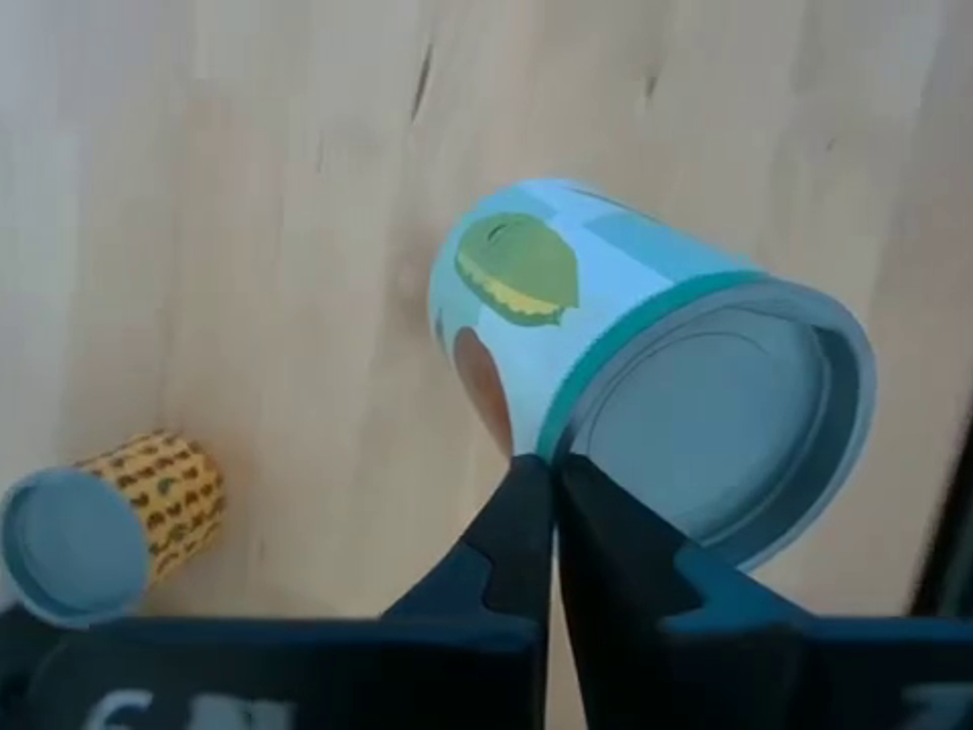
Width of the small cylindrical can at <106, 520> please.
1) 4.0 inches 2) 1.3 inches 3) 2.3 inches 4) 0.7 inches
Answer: 3) 2.3 inches
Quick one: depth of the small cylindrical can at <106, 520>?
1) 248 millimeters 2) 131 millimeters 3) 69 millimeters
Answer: 1) 248 millimeters
